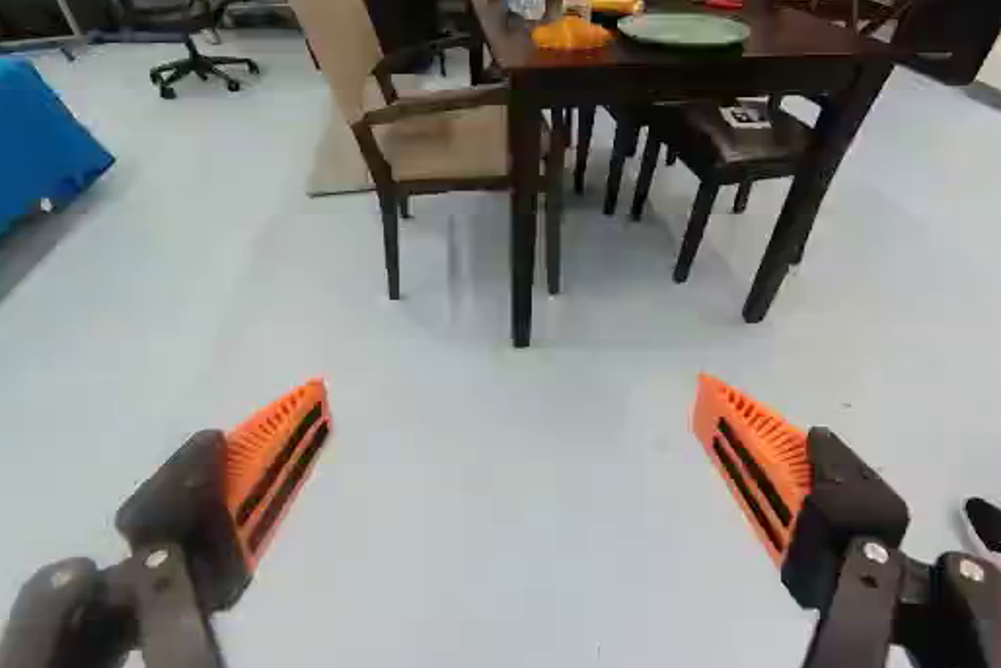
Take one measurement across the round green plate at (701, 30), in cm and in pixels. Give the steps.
Real size ≈ 25.0 cm
Edge pixels: (620, 30), (748, 30)
Size in pixels = 748 - 620 = 128 px
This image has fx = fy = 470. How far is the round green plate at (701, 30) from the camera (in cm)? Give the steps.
Depth = focal length * real size / size in pixels = 470 * 25.0 / 128 = 91.8 cm
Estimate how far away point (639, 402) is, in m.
1.135
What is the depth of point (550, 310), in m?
1.364
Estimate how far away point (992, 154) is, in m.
2.191
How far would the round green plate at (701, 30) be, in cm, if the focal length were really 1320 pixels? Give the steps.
Depth = focal length * real size / size in pixels = 1320 * 25.0 / 128 = 257.8 cm
